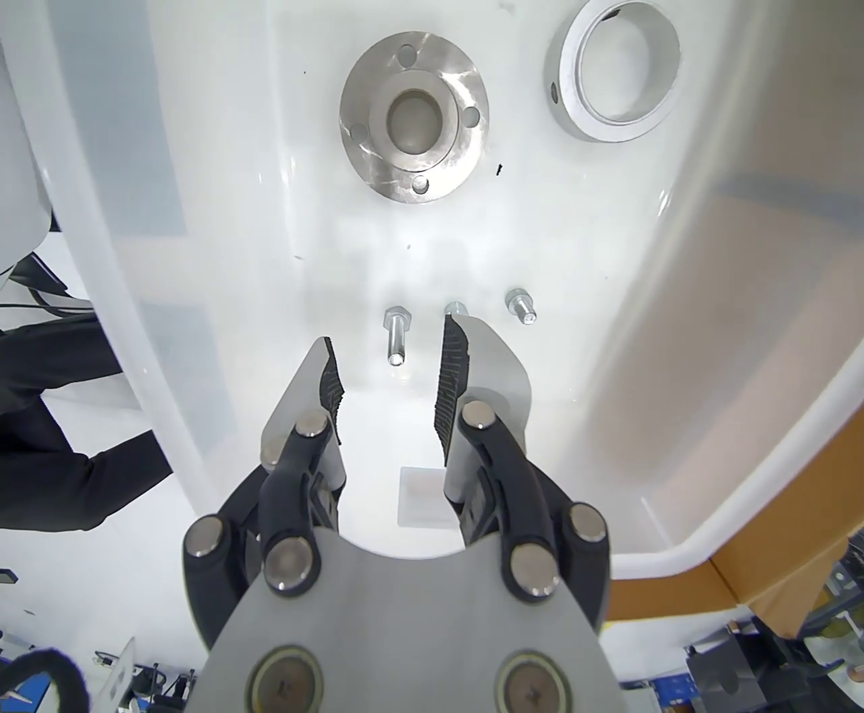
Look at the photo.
- the round steel flange at (414,131)–the white plastic tray at (136,269) distance: 9.4 centimetres.
- width of the round steel flange: 5.6 centimetres.
- closest between the small silver hex bolt and the white plastic tray: The white plastic tray.
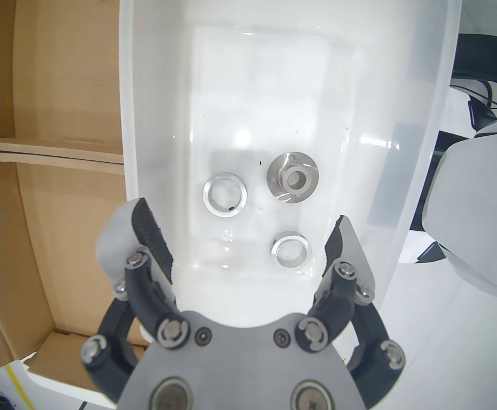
- the flanged hub at (292,183)–the small collar at (290,249) distance: 8.5 centimetres.
- width of the flanged hub: 5.4 centimetres.
- closest between the small collar and the flanged hub: The flanged hub.
